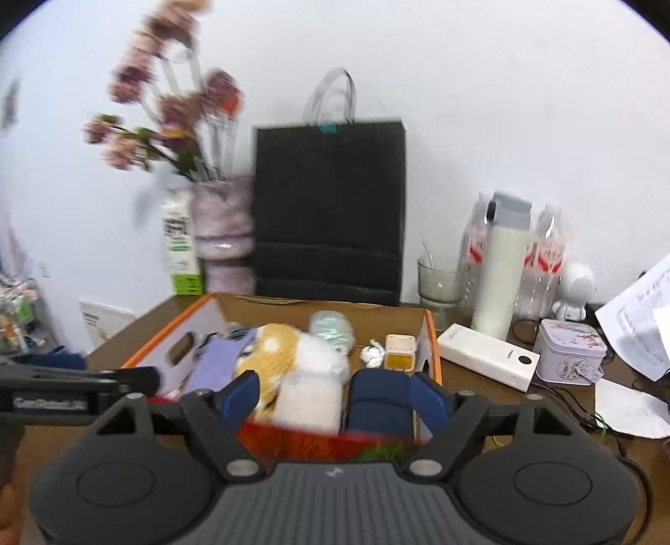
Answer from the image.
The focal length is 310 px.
the orange-edged cardboard box at <180, 335> camera range (inches):
15.0
the small tin at <571, 350> camera depth (inches):
13.1
the white power bank at <487, 356> depth (from camera) (inches):
15.0
farther from lens, the dark blue pouch at <379, 398> or the white bottle at <500, 268>:
white bottle
estimated depth of the small yellow jar at <400, 350> (inches):
15.5
the spot at pixel <78, 247> distance from viewpoint (inches):
33.7
